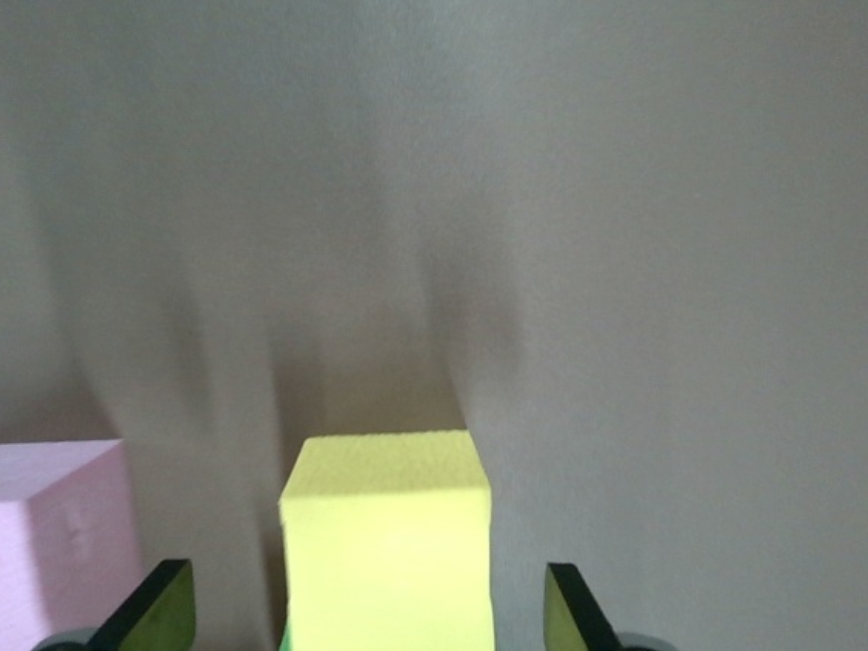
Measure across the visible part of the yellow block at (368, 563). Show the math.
Real size ≈ 5.3 cm
Edges: (287, 567), (489, 559)
Size in the image = √((489 - 287)² + (567 - 559)²) = 202 px
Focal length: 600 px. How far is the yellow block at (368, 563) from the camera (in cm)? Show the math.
Depth = focal length · real size / size in the image = 600 · 5.3 / 202 = 15.7 cm
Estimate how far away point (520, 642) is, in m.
0.239
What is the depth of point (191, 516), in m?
0.226
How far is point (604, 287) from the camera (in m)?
0.215
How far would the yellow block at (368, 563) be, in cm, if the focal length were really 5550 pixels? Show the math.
Depth = focal length · real size / size in the image = 5550 · 5.3 / 202 = 145.6 cm
